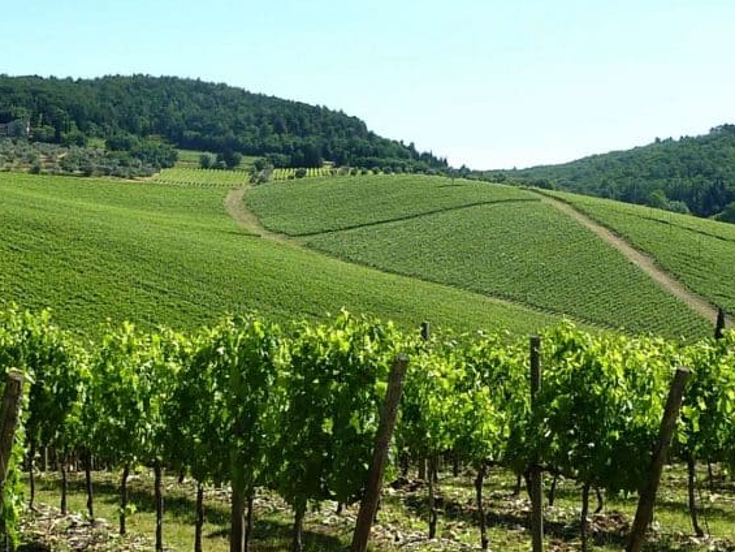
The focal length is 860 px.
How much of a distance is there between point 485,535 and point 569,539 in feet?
6.10

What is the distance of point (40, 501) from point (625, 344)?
14.7 meters

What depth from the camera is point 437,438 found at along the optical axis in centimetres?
1673

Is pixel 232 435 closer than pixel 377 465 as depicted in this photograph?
No

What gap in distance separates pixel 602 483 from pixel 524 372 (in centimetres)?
543

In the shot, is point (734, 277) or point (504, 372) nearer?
point (504, 372)

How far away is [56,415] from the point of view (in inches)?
682

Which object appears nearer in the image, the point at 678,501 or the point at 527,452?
the point at 527,452

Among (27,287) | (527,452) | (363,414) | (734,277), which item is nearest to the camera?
(363,414)

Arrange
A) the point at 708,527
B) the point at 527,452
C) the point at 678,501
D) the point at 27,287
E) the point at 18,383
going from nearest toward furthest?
the point at 18,383 → the point at 527,452 → the point at 708,527 → the point at 678,501 → the point at 27,287

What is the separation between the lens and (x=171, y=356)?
17.6 m

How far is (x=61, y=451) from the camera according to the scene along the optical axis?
2277cm

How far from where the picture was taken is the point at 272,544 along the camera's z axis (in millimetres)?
17019

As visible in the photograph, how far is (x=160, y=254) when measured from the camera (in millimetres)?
70724

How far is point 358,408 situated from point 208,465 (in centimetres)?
308

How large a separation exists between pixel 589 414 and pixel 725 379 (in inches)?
162

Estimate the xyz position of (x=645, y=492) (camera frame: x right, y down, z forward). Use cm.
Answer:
(375, 292, 1179)

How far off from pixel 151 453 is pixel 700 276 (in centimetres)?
7025

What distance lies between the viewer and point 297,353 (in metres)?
12.3

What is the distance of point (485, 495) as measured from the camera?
2276cm

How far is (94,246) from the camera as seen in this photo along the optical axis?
69.6 meters

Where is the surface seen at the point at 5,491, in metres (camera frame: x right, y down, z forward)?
(-3.75, 2.23, 8.90)

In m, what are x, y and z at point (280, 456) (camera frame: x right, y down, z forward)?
(-1.26, 2.59, 12.43)
